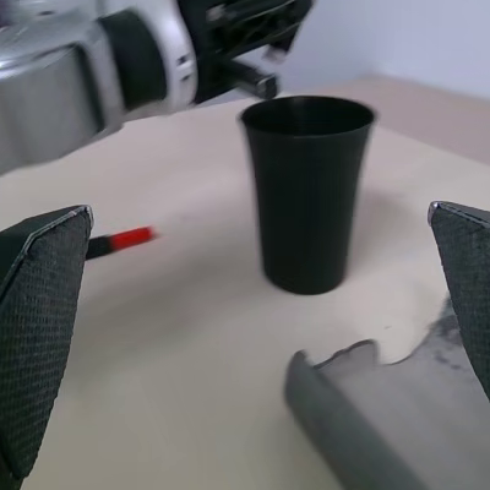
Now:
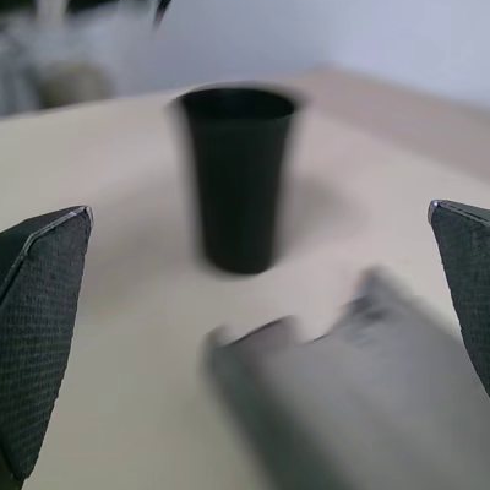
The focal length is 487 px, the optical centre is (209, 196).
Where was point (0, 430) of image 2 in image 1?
on the gripper
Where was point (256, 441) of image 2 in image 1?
[344, 471]
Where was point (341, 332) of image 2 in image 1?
[423, 355]
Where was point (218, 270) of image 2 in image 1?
[288, 290]
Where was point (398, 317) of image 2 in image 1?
hidden
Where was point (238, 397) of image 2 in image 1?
[322, 424]
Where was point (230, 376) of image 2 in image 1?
[314, 402]
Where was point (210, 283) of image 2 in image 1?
[279, 303]
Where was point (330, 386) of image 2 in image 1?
[416, 412]
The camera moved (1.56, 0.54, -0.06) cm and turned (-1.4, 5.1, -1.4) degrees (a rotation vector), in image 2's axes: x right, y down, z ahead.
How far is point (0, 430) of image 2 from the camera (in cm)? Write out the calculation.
In image 1: it moves with the camera, so can't triangulate
Depth: about 6.1 cm
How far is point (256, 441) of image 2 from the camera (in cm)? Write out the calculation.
In image 1: (344, 471)
Lens distortion: small
Without the rotation = (344, 471) rotated by (1.4, -5.1, 1.4) degrees = (291, 453)
Shift in x = 291 - 256 = 35 px
Pixels from centre = 291 - 209 = 82 px
Depth = (focal length * move right - pixels from centre * move ahead) / shift = (487 * 1.56 - 82 * (-0.06)) / 35 = (759.72 - (-4.92)) / 35 = 764.64 / 35 = 21.8 cm
